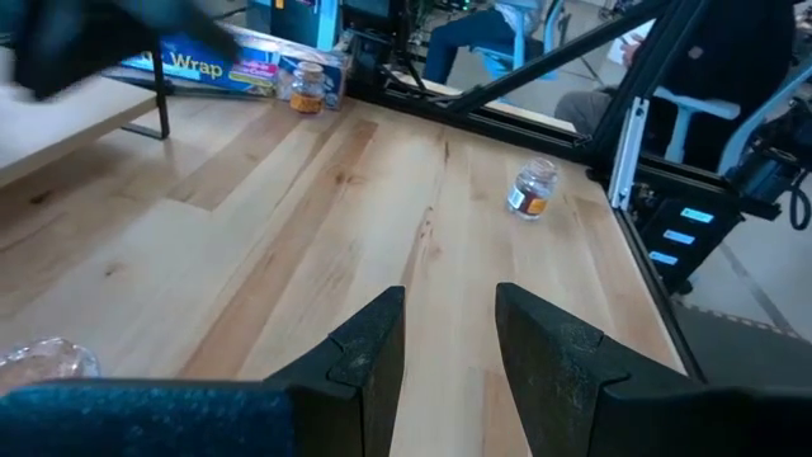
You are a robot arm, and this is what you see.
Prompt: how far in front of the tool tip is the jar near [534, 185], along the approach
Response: 0.327 metres

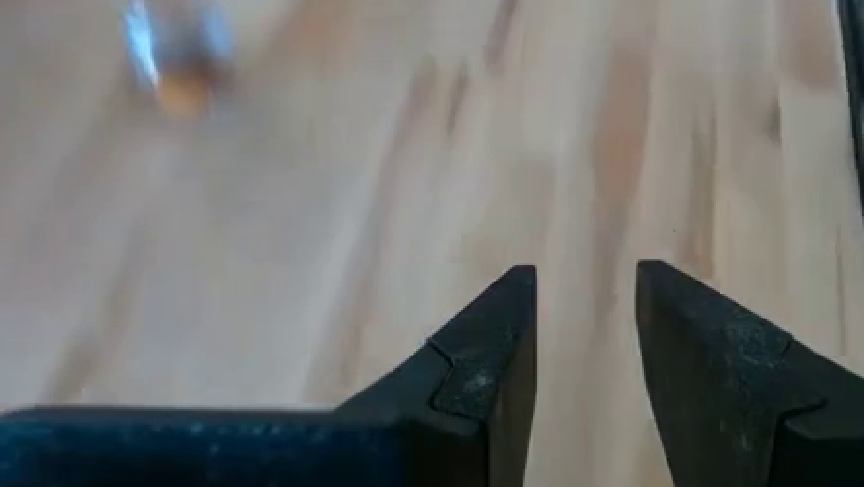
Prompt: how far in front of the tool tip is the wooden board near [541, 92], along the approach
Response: 0.253 metres

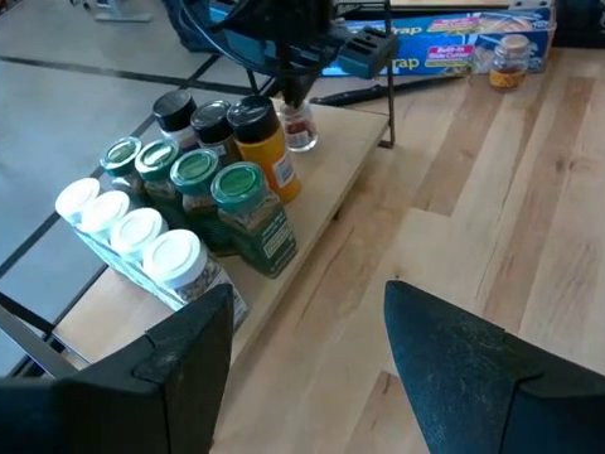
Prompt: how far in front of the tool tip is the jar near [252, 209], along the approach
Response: 0.211 metres

